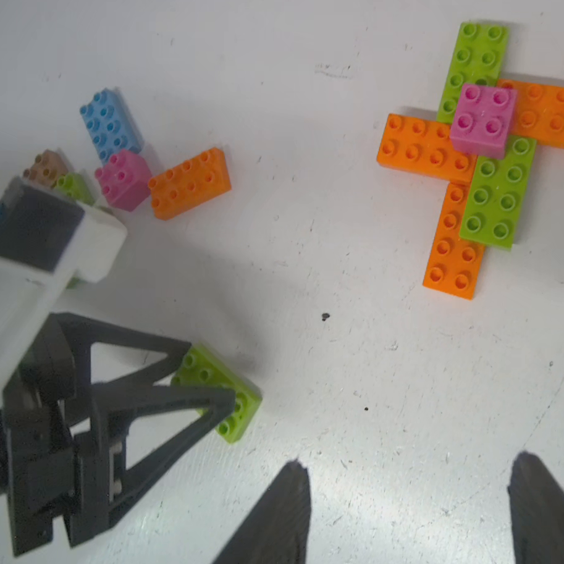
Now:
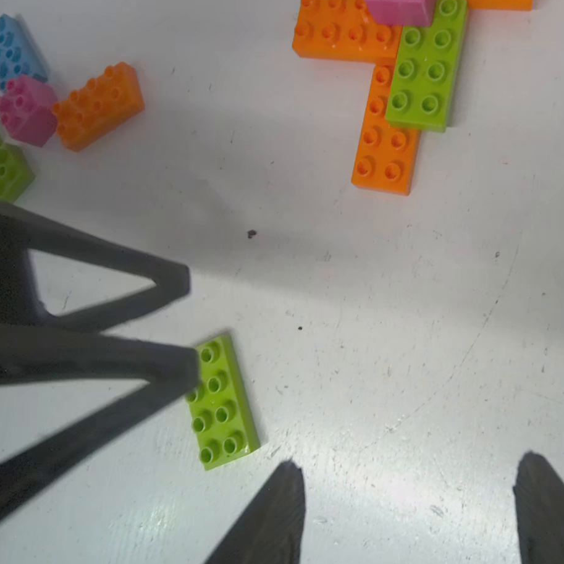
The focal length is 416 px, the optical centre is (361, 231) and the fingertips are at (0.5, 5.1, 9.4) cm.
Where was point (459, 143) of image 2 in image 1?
[521, 259]
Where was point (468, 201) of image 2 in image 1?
[527, 313]
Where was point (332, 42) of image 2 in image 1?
[413, 161]
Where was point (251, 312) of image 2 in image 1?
[321, 389]
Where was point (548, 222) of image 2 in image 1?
out of view
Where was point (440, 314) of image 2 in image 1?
[497, 411]
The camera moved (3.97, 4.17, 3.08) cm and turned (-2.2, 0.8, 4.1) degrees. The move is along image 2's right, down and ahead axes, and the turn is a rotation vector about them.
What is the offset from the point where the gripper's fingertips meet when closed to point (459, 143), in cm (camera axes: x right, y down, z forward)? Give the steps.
Match in image 1: (521, 259)
Lens distortion: small, but non-square pixels can throw off triangulation
Estimated depth ≈ 21.3 cm
Right of the camera ≈ 5.0 cm
Down from the camera ≈ -4.2 cm
From the fingertips = (right, down, depth) − fingertips = (5.0, -4.2, 21.3) − (0.5, 5.1, 9.4) = (4.5, -9.3, 11.9) cm
Between the fingers? no
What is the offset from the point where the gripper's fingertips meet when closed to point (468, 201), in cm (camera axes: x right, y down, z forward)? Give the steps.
Match in image 1: (527, 313)
Lens distortion: small, but non-square pixels can throw off triangulation
Estimated depth ≈ 20.9 cm
Right of the camera = (x − centre x) × depth ÷ focal length = (468 − 361) × 20.9 ÷ 416 = 5.4 cm
Down from the camera = (y − centre y) × depth ÷ focal length = (201 − 231) × 20.9 ÷ 416 = -1.5 cm
From the fingertips = (right, down, depth) − fingertips = (5.4, -1.5, 20.9) − (0.5, 5.1, 9.4) = (4.9, -6.6, 11.5) cm
Between the fingers? no
